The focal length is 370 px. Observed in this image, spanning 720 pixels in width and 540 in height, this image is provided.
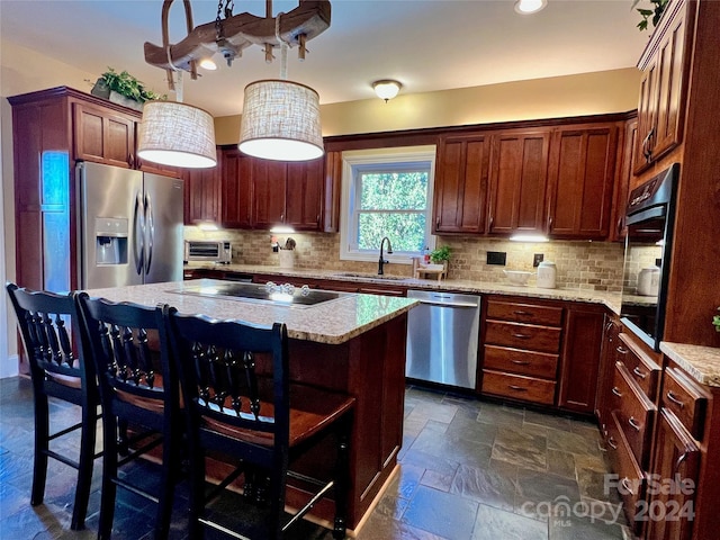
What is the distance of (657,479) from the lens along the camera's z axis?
1423 mm

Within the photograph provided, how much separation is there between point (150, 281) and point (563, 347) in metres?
3.63

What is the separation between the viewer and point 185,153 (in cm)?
180

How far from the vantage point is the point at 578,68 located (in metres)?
3.22

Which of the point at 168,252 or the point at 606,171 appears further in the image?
the point at 168,252

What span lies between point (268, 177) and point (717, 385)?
4134 mm

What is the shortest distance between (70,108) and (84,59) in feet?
2.76

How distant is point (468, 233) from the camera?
348 cm

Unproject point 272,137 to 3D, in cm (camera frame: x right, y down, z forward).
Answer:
(-34, -52, 147)

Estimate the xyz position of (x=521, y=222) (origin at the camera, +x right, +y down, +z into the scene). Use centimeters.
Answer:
(142, -42, 328)

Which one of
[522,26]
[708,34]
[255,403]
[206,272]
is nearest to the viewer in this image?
[255,403]

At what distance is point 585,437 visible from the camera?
261cm

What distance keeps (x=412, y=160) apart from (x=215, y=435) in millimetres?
3351

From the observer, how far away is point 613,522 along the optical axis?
1.79 m

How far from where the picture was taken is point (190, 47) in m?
1.77

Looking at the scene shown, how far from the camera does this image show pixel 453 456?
2307 millimetres

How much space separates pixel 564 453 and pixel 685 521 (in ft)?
4.27

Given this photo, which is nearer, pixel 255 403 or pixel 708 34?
pixel 255 403

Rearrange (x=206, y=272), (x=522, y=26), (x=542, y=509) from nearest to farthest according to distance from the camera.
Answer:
1. (x=542, y=509)
2. (x=522, y=26)
3. (x=206, y=272)

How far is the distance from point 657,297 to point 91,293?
111 inches

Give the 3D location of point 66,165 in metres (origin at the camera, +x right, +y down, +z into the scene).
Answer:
(-2.33, -0.83, 2.96)

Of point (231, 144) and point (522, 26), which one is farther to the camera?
point (231, 144)

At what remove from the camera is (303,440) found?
1262mm
